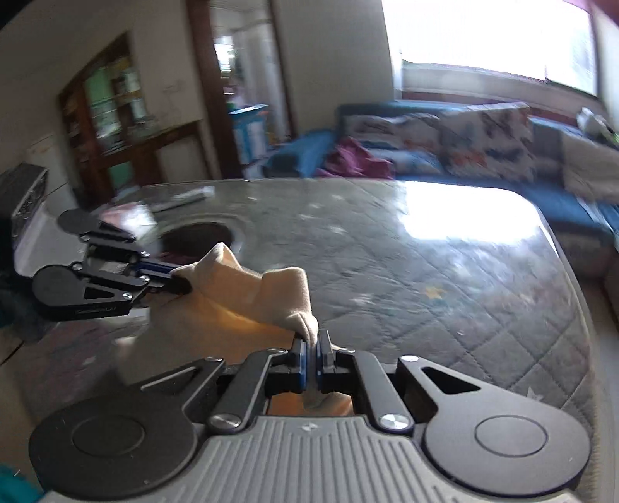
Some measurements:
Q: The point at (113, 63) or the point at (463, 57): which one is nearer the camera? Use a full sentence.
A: In the depth comparison of the point at (113, 63) and the point at (463, 57), the closer one is the point at (463, 57).
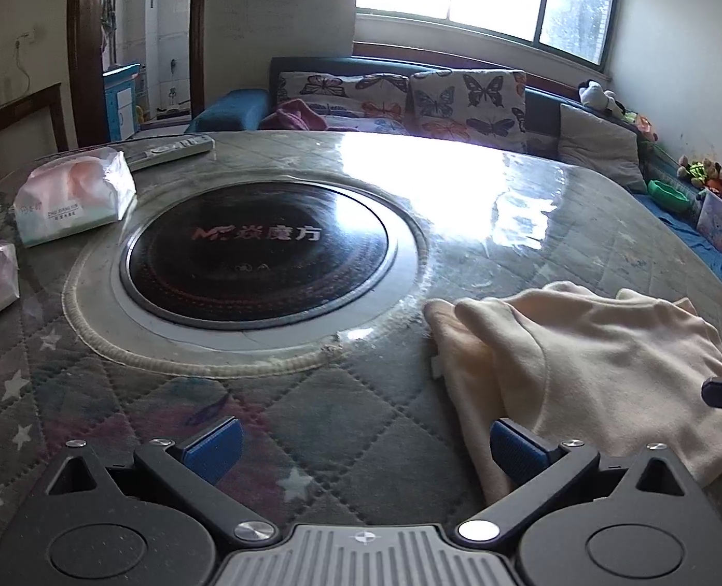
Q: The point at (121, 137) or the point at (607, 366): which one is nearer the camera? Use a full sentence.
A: In the depth comparison of the point at (121, 137) and the point at (607, 366), the closer one is the point at (607, 366).
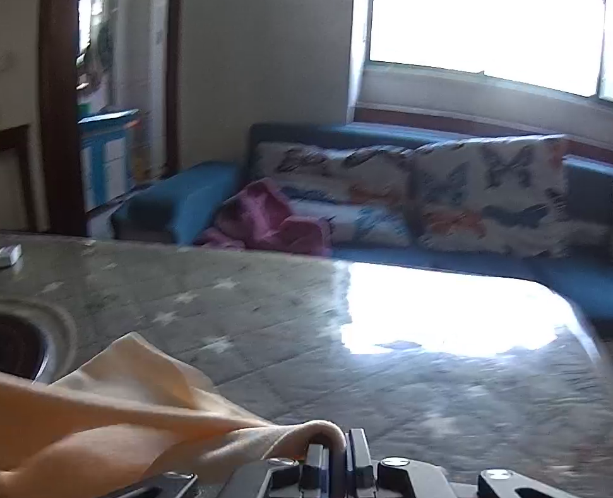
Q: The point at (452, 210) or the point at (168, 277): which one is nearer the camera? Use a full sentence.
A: In the depth comparison of the point at (452, 210) and the point at (168, 277), the closer one is the point at (168, 277).
